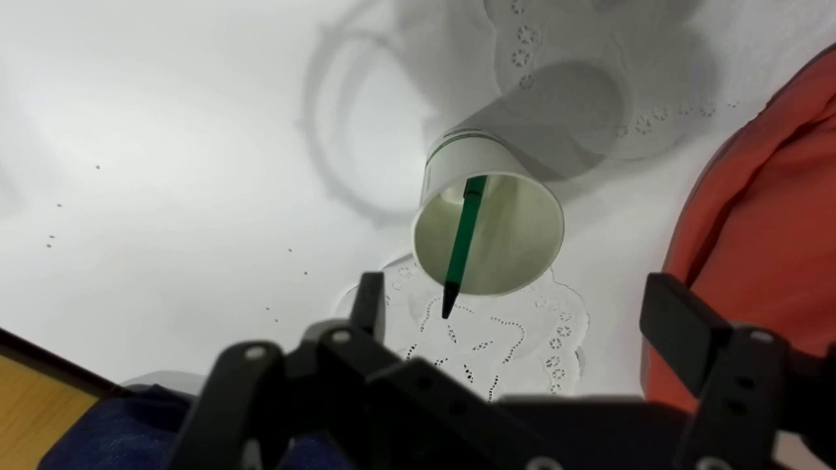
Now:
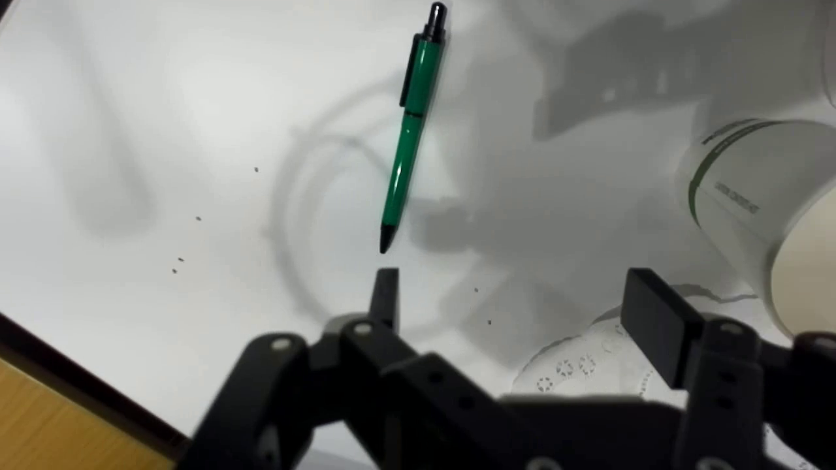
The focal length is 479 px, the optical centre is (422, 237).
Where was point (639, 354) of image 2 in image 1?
[421, 290]
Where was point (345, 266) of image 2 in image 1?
[184, 236]
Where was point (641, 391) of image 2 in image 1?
[428, 316]
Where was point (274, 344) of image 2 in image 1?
on the gripper
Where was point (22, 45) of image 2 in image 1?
out of view
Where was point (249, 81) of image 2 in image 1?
[76, 102]
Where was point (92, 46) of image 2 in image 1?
out of view
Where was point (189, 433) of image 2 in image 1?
[88, 367]
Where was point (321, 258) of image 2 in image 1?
[164, 231]
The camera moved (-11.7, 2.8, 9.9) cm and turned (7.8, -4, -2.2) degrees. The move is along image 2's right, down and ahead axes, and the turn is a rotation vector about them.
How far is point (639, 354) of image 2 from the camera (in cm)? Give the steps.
Match in image 1: (421, 290)
Lens distortion: small
Without the rotation = (421, 290) rotated by (-7.8, 4, 2.2) degrees = (452, 358)
Shift in x = 452 - 639 = -187 px
Pixels from centre = 452 - 422 = 30 px
Depth = (focal length * move right - pixels from centre * move ahead) / shift = (479 * (-11.7) - 30 * 9.9) / (-187) = (-5604.3 - 297) / (-187) = -5901.3 / (-187) = 31.6 cm
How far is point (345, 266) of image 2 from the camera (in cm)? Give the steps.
Match in image 1: (184, 236)
Lens distortion: small
Without the rotation = (184, 236) rotated by (-7.8, 4, 2.2) degrees = (222, 292)
Shift in x = 222 - 345 = -123 px
Pixels from centre = 222 - 422 = -200 px
Depth = (focal length * move right - pixels from centre * move ahead) / shift = (479 * (-11.7) - (-200) * 9.9) / (-123) = (-5604.3 - (-1980)) / (-123) = -3624.3 / (-123) = 29.5 cm
